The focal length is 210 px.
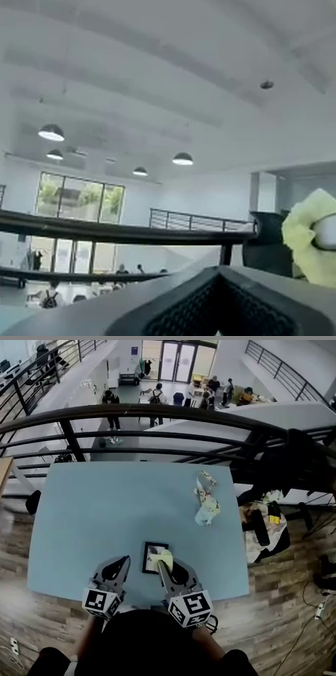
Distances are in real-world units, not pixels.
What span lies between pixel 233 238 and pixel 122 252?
19.873 feet

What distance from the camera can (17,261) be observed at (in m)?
5.89

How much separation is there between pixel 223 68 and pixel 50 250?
7566 mm

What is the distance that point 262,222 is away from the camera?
3.401 ft

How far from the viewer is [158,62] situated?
3682mm

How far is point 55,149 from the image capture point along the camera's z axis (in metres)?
6.42

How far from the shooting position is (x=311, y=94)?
3.73 meters

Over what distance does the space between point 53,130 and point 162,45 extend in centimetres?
261.4

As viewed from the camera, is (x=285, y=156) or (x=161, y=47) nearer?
(x=161, y=47)

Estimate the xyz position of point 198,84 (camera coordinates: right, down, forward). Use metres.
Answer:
(0.649, -1.774, 4.212)

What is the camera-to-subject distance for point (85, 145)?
268.07 inches

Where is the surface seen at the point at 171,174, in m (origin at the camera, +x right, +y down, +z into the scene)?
(0.138, 0.233, 6.978)

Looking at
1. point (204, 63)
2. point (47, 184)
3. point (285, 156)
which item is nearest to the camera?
point (204, 63)

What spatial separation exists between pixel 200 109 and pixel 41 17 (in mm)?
3915

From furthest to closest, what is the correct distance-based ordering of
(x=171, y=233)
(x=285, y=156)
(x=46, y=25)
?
(x=285, y=156), (x=46, y=25), (x=171, y=233)

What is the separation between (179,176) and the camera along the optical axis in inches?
269.76

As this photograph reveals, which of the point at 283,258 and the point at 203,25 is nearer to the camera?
the point at 283,258

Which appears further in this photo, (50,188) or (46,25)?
(50,188)

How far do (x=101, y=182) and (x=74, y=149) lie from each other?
141.0cm

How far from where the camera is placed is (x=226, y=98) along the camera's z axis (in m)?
4.53

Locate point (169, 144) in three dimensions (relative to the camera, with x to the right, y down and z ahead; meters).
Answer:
(0.044, -0.793, 6.904)

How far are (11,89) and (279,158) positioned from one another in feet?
21.45

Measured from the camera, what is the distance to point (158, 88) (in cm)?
451.0
